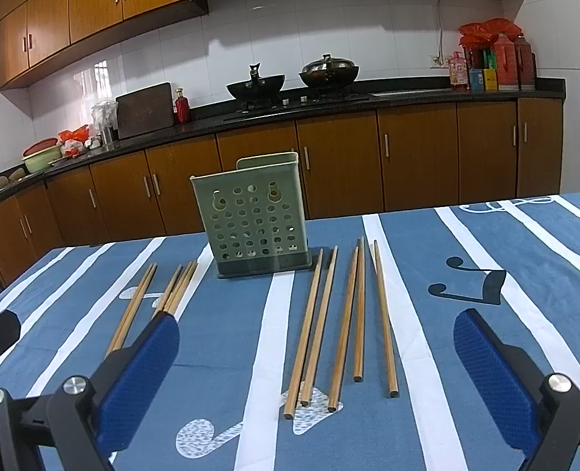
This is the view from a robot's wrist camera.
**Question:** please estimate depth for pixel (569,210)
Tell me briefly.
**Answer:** About 45.4 centimeters.

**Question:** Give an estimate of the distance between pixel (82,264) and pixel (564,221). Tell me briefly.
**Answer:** Around 88.5 centimeters, point to point.

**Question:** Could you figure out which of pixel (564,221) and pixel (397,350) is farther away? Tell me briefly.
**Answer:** Pixel (564,221), I'd say.

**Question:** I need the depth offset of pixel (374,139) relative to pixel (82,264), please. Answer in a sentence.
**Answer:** Pixel (374,139) is 92.5 centimeters farther back.

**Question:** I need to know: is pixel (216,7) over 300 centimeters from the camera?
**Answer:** no

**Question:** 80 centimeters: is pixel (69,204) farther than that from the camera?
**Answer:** yes

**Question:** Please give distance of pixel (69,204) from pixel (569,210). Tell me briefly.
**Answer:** Around 217.5 centimeters, point to point.

